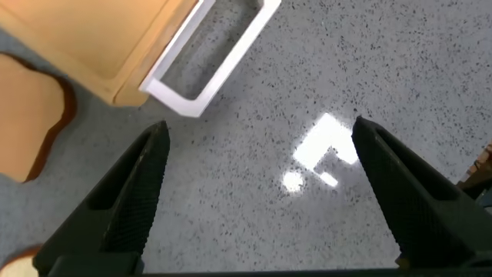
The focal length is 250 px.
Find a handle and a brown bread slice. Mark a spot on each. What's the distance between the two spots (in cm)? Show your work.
Handle: pixel (237, 56), depth: about 22.9 cm
Brown bread slice: pixel (28, 115), depth: about 24.5 cm
Difference across the image: about 21.5 cm
Depth difference = 24.5 - 22.9 = 1.6 cm
Distance = sqrt(difference across the image^2 + depth difference^2) = sqrt(21.5^2 + 1.6^2) = 21.6 cm
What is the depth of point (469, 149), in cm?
29.3
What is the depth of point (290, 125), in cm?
28.0
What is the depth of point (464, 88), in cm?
28.5
